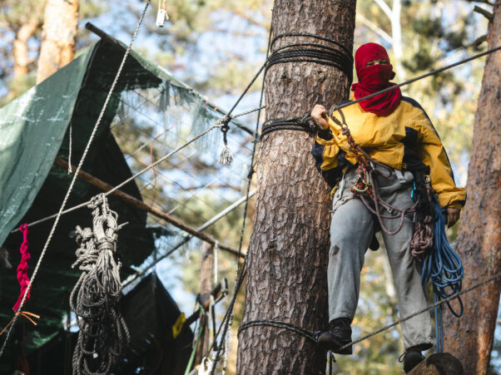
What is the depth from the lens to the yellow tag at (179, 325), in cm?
1163.3
